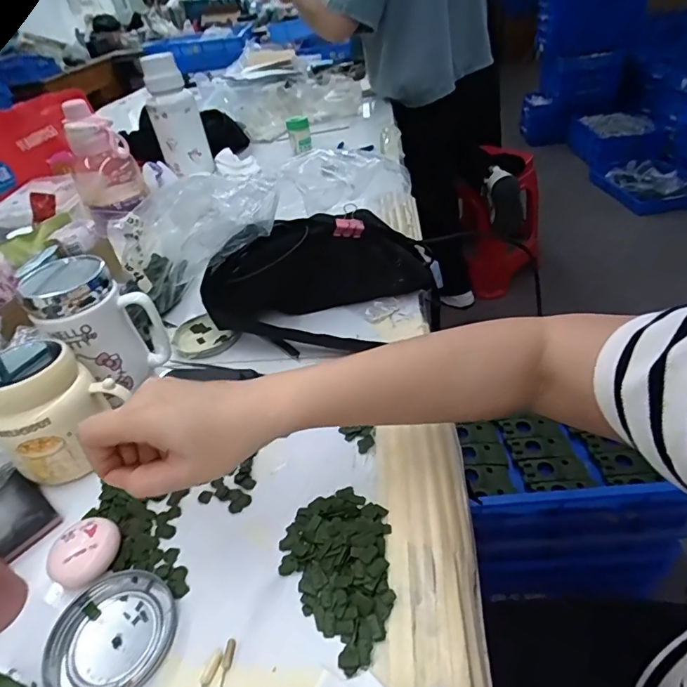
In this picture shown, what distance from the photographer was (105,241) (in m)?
0.649

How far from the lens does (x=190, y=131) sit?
101.0cm

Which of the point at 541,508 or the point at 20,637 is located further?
the point at 541,508

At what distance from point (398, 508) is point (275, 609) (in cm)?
10.8

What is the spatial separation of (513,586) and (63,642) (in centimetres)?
77.2

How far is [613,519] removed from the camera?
74.3 cm

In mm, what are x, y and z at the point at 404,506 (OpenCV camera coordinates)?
(46, 121, 354)

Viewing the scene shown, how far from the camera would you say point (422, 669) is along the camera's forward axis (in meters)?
0.278

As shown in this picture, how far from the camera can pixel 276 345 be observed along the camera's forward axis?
21.01 inches

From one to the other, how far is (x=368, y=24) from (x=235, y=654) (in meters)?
1.296

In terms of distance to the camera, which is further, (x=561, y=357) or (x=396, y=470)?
(x=396, y=470)

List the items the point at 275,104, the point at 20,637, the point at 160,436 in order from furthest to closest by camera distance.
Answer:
the point at 275,104 > the point at 20,637 > the point at 160,436

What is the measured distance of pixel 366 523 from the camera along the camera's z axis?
34.1 centimetres

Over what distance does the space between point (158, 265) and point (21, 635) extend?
0.468 metres

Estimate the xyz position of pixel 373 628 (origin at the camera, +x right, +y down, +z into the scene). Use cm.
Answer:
(1.8, 17.6, 29.5)

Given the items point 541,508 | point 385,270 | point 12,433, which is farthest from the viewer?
point 541,508

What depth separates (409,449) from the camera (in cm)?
38.9

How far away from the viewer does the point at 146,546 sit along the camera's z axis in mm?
361

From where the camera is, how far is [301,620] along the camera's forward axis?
308 millimetres

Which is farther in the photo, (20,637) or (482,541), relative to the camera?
(482,541)

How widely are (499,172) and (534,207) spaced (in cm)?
53.2

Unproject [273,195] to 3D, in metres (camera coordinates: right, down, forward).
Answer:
(-0.067, -0.141, 0.455)

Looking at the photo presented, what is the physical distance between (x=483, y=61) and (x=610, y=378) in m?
1.356
